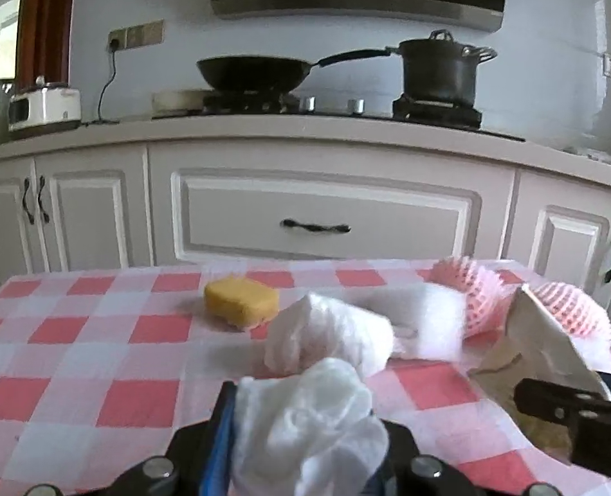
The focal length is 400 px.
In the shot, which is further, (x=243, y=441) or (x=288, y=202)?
(x=288, y=202)

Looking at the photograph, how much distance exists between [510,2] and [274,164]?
102.2 centimetres

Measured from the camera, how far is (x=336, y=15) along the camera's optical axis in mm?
1136

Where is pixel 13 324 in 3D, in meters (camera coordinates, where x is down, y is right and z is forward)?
(0.074, -0.323, 0.345)

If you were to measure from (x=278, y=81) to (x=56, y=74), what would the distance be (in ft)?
3.637

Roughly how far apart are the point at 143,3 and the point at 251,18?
0.466 meters

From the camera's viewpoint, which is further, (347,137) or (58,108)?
(58,108)

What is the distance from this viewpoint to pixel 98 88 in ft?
4.465

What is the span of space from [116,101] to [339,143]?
3.625 feet

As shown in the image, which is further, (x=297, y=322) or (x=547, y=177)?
(x=547, y=177)

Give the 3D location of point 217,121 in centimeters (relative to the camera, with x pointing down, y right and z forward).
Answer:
(-24.7, -16.5, 72.3)

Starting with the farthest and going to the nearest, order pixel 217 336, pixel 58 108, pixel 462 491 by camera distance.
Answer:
pixel 58 108 → pixel 217 336 → pixel 462 491

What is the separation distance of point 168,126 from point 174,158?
2.84 inches

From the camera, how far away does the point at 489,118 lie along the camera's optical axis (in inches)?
44.85

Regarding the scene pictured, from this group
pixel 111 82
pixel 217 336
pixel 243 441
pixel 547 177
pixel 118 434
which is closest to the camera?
pixel 243 441

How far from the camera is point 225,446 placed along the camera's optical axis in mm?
85

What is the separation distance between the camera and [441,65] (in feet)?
2.715

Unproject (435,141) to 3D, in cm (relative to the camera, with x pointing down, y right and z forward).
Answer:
(-19.2, 22.7, 65.4)

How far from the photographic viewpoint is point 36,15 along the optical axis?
1182 mm

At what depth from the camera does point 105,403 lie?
25.1 centimetres

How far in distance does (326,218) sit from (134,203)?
0.435 meters

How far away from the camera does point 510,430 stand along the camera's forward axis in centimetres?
23.9

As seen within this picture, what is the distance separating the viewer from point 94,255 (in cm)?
91.2
